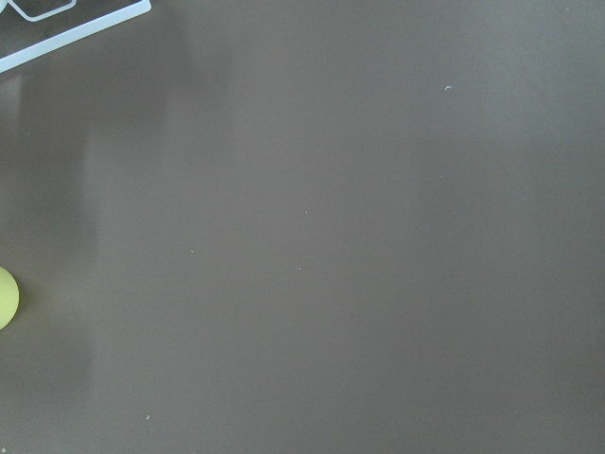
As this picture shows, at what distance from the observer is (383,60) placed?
0.40m

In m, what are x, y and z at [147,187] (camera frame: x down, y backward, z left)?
(-0.035, -0.369, 0.130)

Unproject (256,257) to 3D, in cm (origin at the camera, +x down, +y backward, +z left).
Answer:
(2.4, -36.8, 3.9)

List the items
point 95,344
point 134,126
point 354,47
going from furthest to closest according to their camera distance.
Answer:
point 354,47 → point 134,126 → point 95,344

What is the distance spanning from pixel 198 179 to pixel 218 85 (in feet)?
0.28

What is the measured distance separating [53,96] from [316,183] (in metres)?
0.23

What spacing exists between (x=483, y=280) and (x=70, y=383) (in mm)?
349

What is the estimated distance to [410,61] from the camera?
0.41 m

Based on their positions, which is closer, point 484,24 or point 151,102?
point 151,102

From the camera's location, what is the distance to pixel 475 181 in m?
0.39

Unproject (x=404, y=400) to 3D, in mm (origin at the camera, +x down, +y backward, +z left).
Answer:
(141, -362, -83)

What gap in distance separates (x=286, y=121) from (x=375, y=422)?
0.26 meters

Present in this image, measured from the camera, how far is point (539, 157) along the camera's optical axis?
1.322 ft

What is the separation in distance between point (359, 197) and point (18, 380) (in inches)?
12.20

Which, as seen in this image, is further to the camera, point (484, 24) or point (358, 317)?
point (484, 24)

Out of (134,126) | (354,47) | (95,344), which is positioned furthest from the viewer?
(354,47)

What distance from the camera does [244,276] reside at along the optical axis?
36.5cm

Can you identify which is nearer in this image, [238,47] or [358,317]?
[358,317]

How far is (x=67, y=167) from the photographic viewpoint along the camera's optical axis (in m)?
0.36

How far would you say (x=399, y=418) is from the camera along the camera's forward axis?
1.179 ft

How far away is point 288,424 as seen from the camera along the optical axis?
0.35m

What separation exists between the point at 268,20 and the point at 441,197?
8.77 inches

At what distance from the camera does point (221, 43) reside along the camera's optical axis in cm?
39.1
